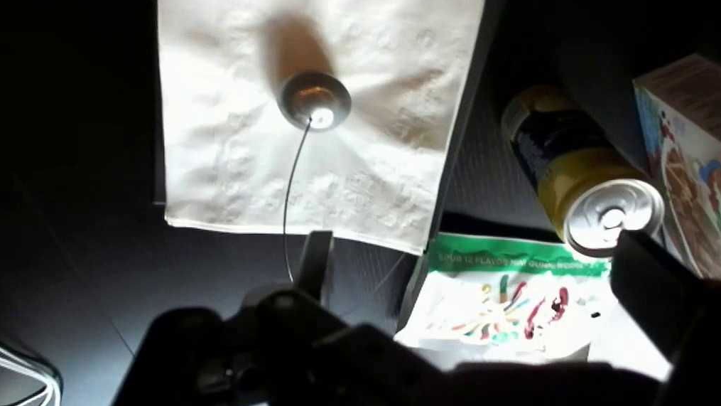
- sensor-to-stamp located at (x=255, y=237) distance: Can't see any stamp
- line length point (x=352, y=339) to point (x=560, y=155): 24 centimetres
